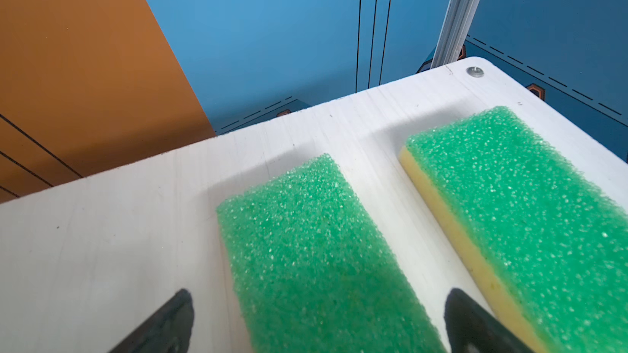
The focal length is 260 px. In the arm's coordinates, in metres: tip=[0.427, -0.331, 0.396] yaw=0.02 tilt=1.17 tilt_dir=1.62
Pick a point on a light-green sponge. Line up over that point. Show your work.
Light-green sponge: at (320, 251)
Where the gripper would land: (319, 313)
Offset right in the image ≈ 0.000 m
Offset up in the image ≈ 0.023 m
Image right, in the arm's axes = (cos(yaw), sin(yaw)) = (cos(0.02), sin(0.02)) = (1.000, 0.020)
Image up, in the arm's axes = (-sin(yaw), cos(yaw)) = (-0.020, 1.000)
Move = offset right × image right + offset up × image up = 0.000 × (1.000, 0.020) + 0.023 × (-0.020, 1.000) = (0.000, 0.023) m
New position = tip + move = (0.427, -0.331) + (0.000, 0.023) = (0.427, -0.308) m
Distance to move = √(0.000² + 0.023²) = 0.023 m
Lined up before moving (within 0.02 m)? 0.023 ≥ 0.02, so no
